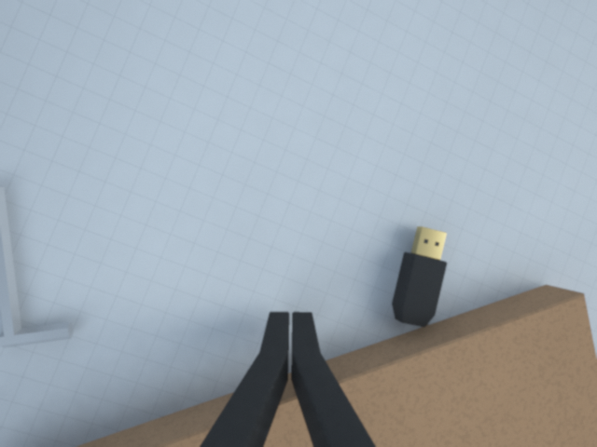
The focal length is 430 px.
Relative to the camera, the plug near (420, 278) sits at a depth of 18.0 cm.
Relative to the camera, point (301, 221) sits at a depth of 17.8 cm.
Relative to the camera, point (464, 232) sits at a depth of 19.4 cm.
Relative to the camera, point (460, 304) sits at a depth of 19.6 cm.
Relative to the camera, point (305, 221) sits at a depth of 17.9 cm.
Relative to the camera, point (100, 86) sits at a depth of 16.0 cm.
